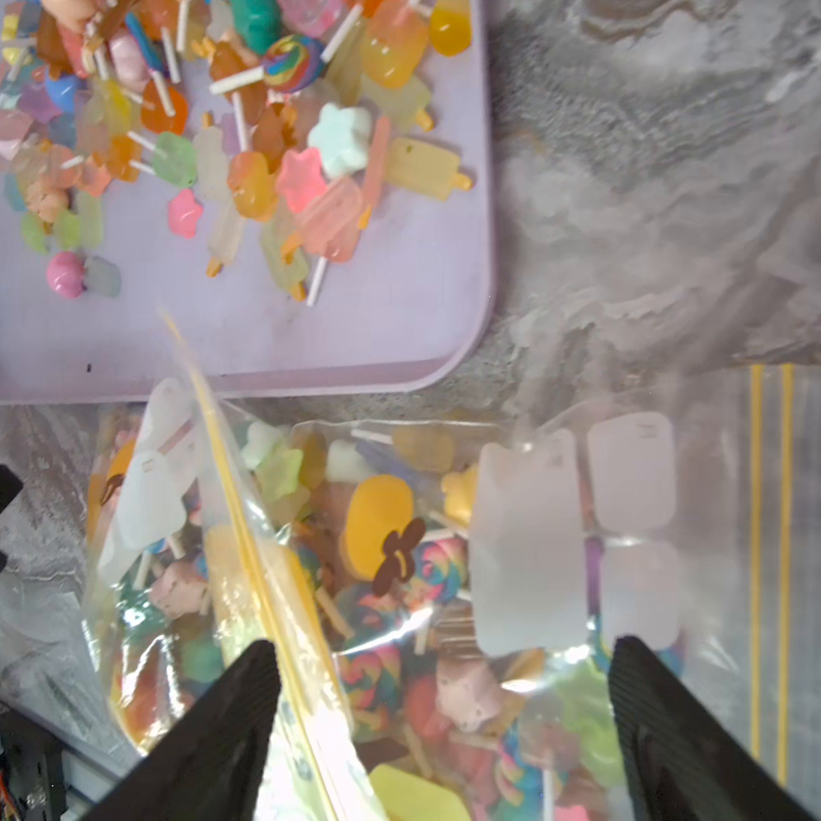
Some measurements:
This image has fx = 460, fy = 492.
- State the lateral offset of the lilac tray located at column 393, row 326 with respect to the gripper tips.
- left: 1.8 cm
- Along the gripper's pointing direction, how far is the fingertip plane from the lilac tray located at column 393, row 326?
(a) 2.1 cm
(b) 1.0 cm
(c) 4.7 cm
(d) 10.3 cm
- d
